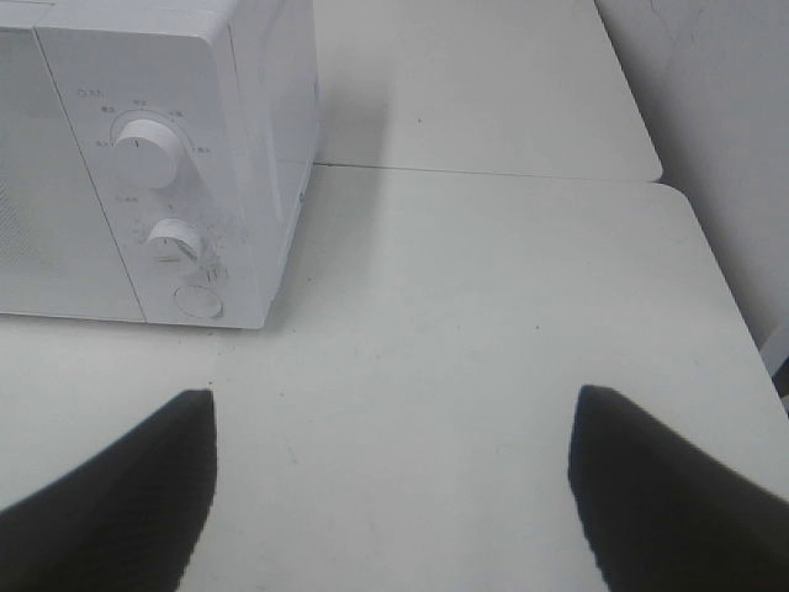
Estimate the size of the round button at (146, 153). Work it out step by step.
Actual size ≈ 4.0 cm
Endpoints: (136, 185), (157, 122)
Apparent size = √((157 − 136)² + (185 − 122)²) = 66 px
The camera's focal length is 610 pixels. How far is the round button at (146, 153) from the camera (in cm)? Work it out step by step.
Distance from the camera = focal length × actual size / apparent size = 610 × 4.0 / 66 = 37.0 cm
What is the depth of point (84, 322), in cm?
50.8
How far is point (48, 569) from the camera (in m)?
0.063
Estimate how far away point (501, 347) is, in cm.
50.0
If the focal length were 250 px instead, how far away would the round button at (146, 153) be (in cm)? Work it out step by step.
Distance from the camera = focal length × actual size / apparent size = 250 × 4.0 / 66 = 15.2 cm
